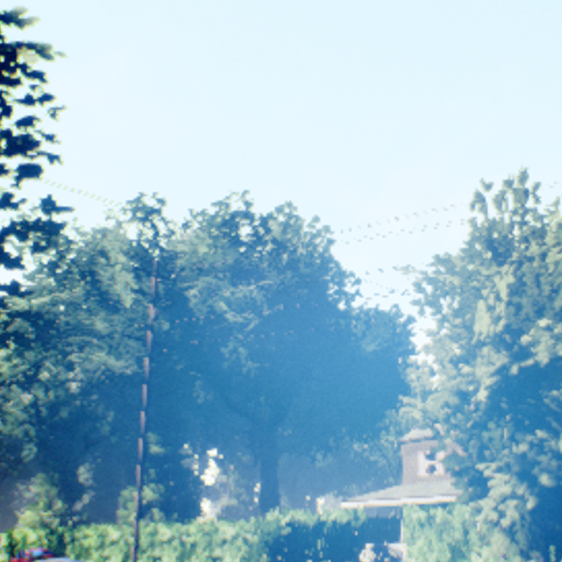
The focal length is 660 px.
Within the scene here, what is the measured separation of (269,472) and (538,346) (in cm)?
7041

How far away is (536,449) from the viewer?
7.29 metres

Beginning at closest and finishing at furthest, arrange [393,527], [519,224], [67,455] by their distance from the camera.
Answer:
[519,224] < [393,527] < [67,455]

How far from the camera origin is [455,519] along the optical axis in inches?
1084

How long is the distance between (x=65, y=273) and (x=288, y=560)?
50506 mm

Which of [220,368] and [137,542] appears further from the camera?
[220,368]

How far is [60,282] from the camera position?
7752cm

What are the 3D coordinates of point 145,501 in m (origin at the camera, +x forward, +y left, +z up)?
(67.92, 12.79, -22.01)

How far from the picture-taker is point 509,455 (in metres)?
7.32

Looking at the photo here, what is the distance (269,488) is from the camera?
244 feet

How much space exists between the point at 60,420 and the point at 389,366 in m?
37.4

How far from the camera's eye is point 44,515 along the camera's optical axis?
77.5m

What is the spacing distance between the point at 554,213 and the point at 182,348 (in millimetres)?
60453

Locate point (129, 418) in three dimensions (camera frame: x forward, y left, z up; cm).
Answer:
(7923, 1670, -1603)

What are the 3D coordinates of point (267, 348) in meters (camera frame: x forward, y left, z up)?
(64.25, 0.79, -6.62)

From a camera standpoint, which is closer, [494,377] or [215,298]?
[494,377]

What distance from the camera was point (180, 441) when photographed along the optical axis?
232 feet

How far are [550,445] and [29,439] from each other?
78701 millimetres

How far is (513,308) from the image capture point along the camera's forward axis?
8135mm

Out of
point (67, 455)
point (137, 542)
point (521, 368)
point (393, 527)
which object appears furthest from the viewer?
point (67, 455)

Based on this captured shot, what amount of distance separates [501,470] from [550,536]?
0.93 m

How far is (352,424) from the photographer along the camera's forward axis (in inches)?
2828

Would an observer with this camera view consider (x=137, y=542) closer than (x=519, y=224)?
No
